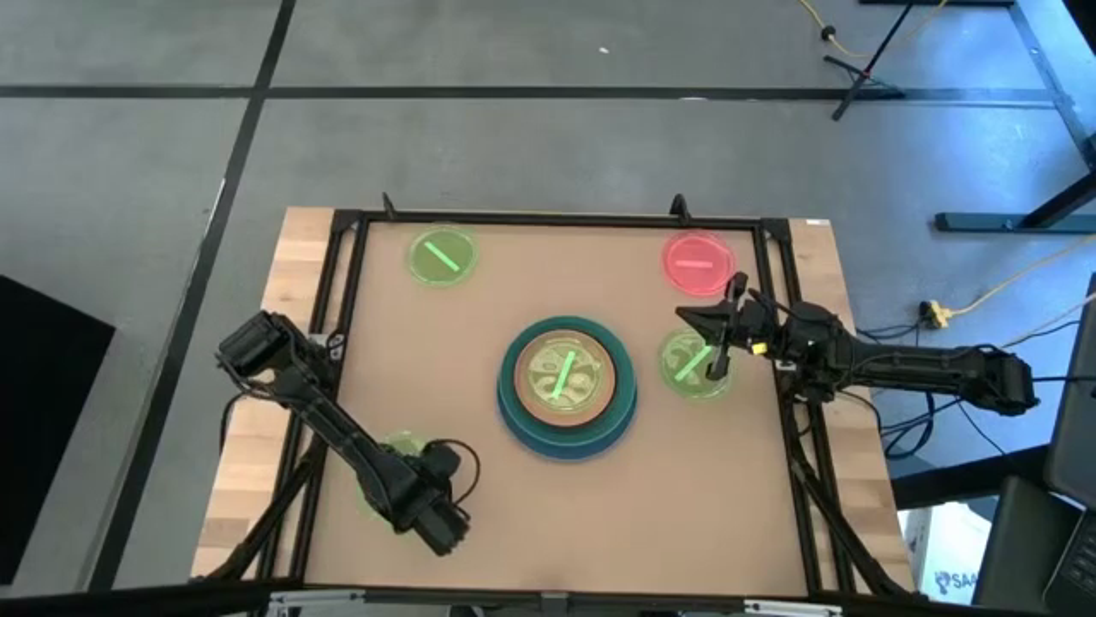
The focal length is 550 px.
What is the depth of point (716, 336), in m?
0.866
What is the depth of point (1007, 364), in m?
0.807
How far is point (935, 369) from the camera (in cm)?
79.8
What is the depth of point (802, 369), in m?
0.936
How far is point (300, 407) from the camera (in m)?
0.649
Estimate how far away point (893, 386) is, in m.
0.885
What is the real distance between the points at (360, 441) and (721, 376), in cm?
53.4
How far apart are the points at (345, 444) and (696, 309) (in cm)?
56.8
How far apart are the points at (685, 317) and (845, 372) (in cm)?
26.0
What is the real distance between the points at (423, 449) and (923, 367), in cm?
76.8
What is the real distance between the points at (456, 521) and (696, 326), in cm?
48.2
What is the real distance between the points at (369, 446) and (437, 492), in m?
0.125
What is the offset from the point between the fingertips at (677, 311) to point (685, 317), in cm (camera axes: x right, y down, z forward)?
1.2, 1.1, -0.7
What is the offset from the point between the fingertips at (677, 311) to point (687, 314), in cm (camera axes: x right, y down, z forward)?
1.4, 0.6, -1.0
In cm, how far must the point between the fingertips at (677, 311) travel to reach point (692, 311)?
2.5
